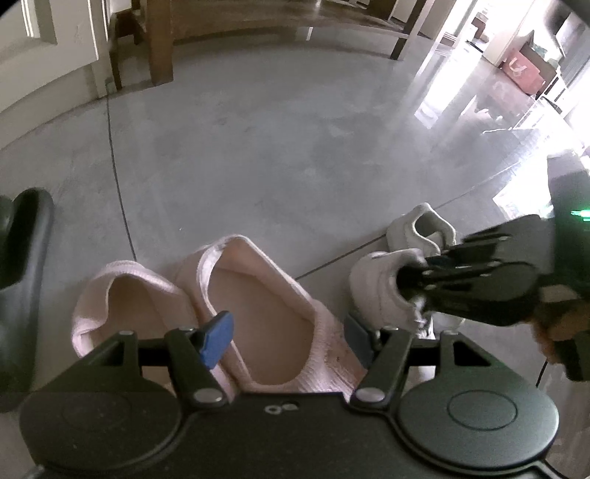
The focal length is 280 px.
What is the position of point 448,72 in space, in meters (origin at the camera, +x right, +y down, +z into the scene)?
(0.577, -0.672, 0.735)

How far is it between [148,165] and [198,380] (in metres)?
0.306

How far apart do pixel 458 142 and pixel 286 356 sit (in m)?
0.541

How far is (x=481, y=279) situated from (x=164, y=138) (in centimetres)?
37.7

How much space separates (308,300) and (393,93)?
0.520 meters

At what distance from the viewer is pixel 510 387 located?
0.052 meters

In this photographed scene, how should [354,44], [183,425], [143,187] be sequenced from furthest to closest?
[354,44]
[143,187]
[183,425]

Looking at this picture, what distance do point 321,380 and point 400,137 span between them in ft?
1.348

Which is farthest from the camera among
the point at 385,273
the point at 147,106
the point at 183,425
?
the point at 147,106

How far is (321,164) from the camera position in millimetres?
343

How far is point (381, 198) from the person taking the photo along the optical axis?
0.341 metres

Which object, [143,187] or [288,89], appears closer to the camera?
[143,187]

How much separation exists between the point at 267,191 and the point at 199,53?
0.393 m

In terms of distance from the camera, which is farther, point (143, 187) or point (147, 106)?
point (147, 106)

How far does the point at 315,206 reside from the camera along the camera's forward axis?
12.27 inches

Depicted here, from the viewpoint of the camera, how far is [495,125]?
2.045 feet

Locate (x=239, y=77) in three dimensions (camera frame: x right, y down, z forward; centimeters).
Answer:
(-9.7, -30.7, 40.4)

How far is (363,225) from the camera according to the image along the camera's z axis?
0.315 m

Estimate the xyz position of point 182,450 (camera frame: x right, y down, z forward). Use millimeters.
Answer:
(-23, 41, 42)

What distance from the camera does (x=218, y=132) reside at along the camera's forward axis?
0.334m

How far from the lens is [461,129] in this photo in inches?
20.19

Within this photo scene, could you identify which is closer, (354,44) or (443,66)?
(354,44)

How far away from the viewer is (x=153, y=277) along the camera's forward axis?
18.4cm
